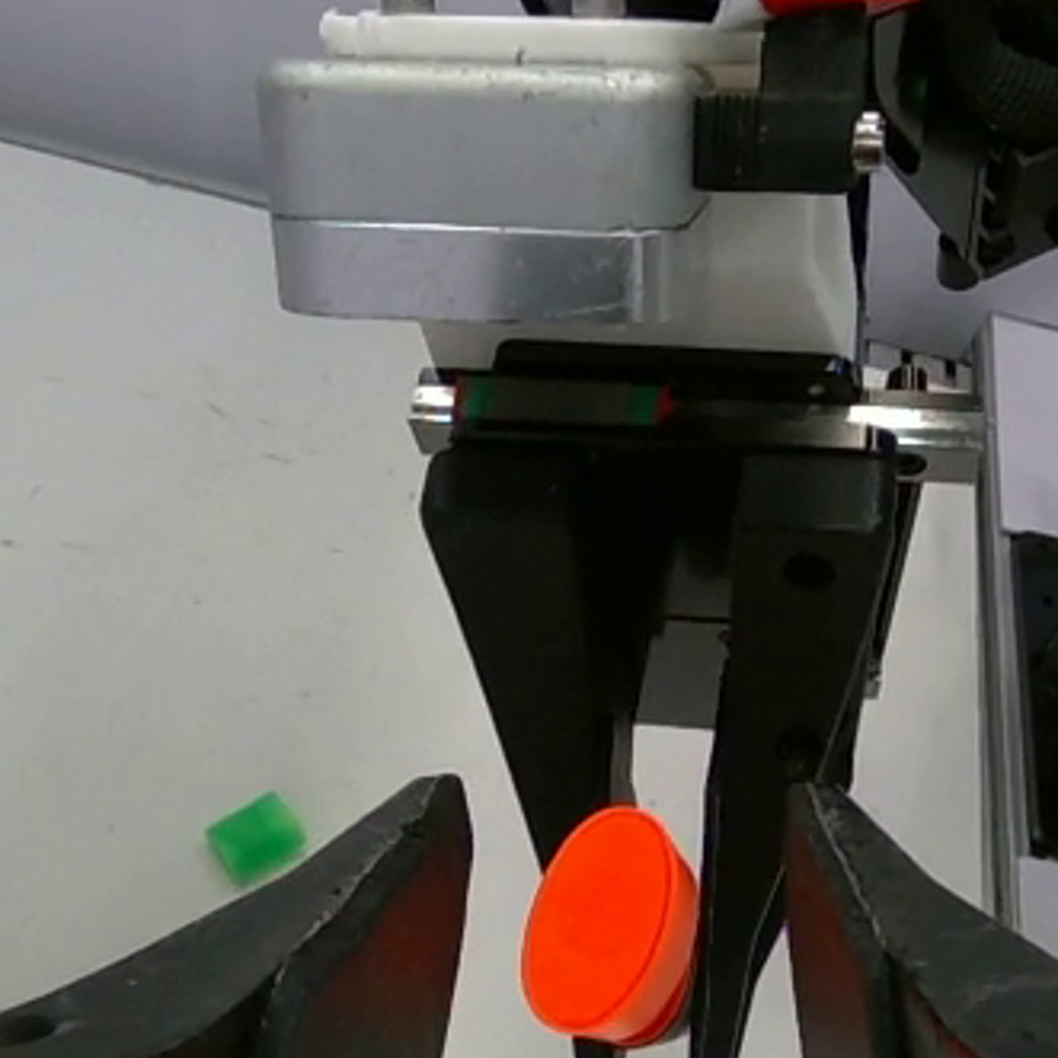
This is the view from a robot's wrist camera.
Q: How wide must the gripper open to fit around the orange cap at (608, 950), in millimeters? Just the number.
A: 19
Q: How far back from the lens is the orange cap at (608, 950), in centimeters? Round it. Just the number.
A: 14
